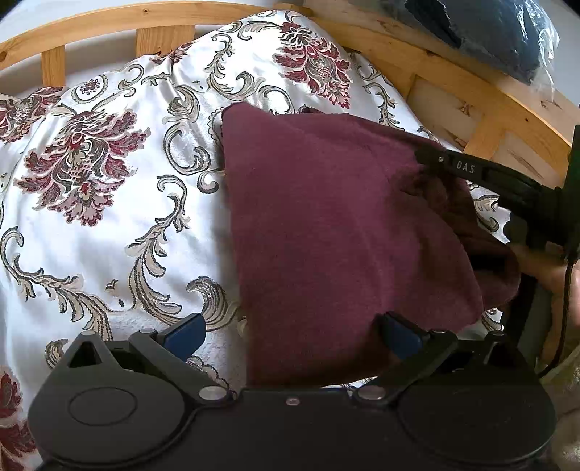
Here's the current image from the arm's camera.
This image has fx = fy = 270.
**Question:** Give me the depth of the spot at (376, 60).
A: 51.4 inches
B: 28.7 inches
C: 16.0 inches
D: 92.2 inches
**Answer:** C

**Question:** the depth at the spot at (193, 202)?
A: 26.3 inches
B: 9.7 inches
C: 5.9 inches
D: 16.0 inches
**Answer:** B

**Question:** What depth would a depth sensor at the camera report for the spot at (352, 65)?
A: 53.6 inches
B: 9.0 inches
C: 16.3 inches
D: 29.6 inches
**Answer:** C

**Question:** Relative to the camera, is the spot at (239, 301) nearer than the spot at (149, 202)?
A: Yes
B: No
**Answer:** A

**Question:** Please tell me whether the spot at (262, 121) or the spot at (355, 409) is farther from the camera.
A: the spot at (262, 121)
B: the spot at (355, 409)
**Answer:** A

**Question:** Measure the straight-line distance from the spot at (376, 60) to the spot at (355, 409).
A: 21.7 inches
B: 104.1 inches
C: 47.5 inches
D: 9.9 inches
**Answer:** A

